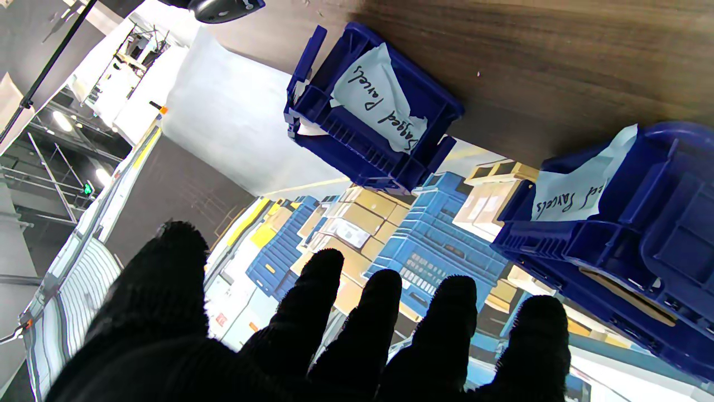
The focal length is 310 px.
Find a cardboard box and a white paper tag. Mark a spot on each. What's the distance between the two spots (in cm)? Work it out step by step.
Cardboard box: pixel (385, 232), depth ≈ 57.8 cm
White paper tag: pixel (368, 91), depth ≈ 37.5 cm
Gap across the image ≈ 19.7 cm
Depth gap = 57.8 - 37.5 = 20.3 cm
Distance = sqrt(gap across the image^2 + depth gap^2) = sqrt(19.7^2 + 20.3^2) = 28.3 cm
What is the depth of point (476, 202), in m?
0.542
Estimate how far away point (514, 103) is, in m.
0.347
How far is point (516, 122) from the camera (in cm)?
37.7
